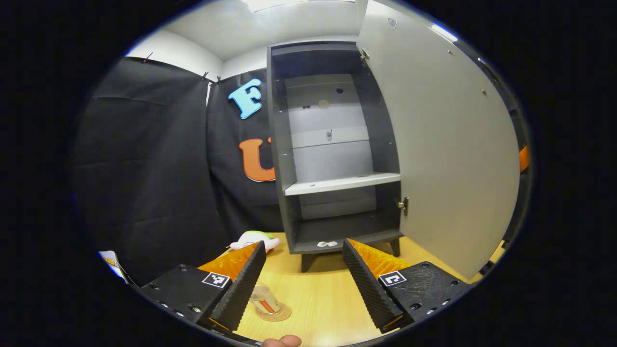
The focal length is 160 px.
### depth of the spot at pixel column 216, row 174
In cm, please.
Approx. 84.5 centimetres

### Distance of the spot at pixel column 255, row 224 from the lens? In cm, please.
Approx. 82.3 centimetres

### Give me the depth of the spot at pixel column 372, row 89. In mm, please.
Approx. 443 millimetres

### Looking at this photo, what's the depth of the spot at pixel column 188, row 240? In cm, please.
Approx. 59.7 centimetres

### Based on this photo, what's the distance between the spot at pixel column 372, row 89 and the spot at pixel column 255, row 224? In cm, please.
Approx. 94.6 centimetres

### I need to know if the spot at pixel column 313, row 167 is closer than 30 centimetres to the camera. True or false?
False

